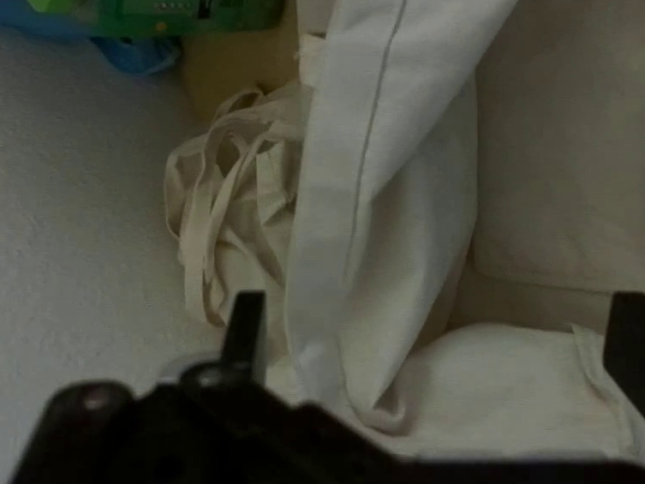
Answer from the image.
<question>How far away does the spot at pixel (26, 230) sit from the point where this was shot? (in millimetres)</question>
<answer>541</answer>
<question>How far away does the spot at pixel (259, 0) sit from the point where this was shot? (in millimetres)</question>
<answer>503</answer>
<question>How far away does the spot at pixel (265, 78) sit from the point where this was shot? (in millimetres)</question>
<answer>571</answer>
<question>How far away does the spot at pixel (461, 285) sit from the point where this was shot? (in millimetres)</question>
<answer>440</answer>
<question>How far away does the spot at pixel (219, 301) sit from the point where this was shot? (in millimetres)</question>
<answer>513</answer>
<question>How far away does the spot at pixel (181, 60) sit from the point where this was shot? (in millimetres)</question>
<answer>670</answer>
